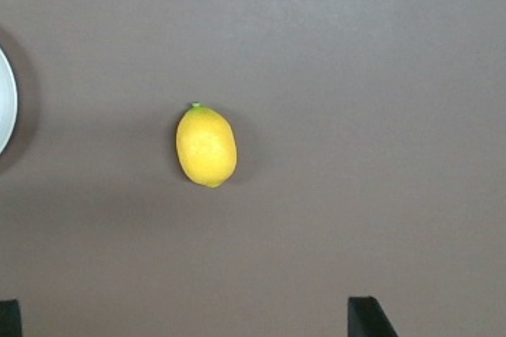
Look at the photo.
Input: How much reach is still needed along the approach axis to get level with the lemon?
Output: Roughly 414 mm
